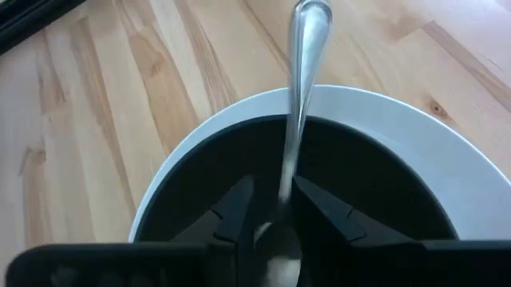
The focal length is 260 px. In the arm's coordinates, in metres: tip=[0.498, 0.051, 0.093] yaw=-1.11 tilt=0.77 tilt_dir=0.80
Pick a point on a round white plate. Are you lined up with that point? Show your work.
Round white plate: pixel (467, 182)
Where the gripper would land if lowered straight down: (307, 211)
Offset right in the image ≈ 0.097 m
Offset up in the image ≈ 0.011 m
Image right, in the arm's axes = (cos(yaw), sin(yaw)) = (cos(-1.11), sin(-1.11)) = (0.445, -0.896)
Image up, in the arm's axes = (-sin(yaw), cos(yaw)) = (0.896, 0.445)
Move = offset right * image right + offset up * image up = 0.097 * (0.445, -0.896) + 0.011 * (0.896, 0.445) = (0.053, -0.082) m
Target = tip + move = (0.498, 0.051) + (0.053, -0.082) = (0.551, -0.031) m
Length of the move = sqrt(0.053^2 + (-0.082)^2) = 0.098 m
Lined up (within 0.02 m)? 0.098 >= 0.02, so no
